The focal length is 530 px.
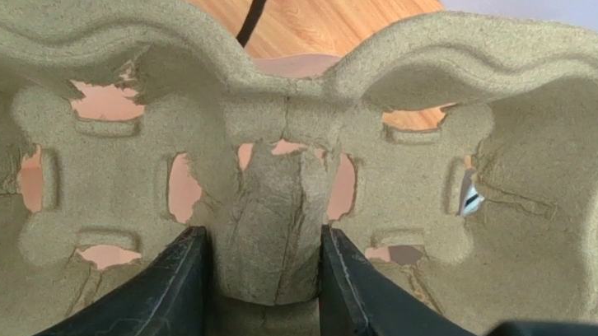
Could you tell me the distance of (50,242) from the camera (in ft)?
0.527

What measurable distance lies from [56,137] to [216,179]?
0.175ft

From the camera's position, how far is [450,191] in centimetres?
17.7

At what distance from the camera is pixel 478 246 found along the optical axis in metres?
0.182

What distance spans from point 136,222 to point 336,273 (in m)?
0.081

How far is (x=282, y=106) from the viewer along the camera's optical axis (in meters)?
0.120

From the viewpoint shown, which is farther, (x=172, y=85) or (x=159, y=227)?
(x=159, y=227)

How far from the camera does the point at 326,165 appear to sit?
0.406ft

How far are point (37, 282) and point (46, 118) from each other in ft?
0.165

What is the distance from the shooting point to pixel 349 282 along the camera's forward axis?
0.323 ft

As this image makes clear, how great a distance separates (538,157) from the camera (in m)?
0.164

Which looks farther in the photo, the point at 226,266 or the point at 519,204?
the point at 519,204

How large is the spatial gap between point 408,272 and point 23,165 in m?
0.128

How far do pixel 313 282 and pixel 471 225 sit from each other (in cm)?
8.0

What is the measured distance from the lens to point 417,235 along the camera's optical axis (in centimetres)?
18.0

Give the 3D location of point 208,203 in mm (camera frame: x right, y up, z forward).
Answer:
(-25, -10, 145)

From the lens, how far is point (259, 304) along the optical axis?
0.425 ft

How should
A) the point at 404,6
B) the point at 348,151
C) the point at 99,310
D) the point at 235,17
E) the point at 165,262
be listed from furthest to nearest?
the point at 404,6 → the point at 235,17 → the point at 348,151 → the point at 165,262 → the point at 99,310

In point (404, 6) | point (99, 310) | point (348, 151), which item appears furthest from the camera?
point (404, 6)

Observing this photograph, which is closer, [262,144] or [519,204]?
[262,144]

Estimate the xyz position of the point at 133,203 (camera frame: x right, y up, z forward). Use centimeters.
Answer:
(-5.1, -1.1, 16.1)

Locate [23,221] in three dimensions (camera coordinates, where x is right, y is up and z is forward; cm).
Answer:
(-8.6, -1.7, 15.9)

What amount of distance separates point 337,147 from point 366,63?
0.021m
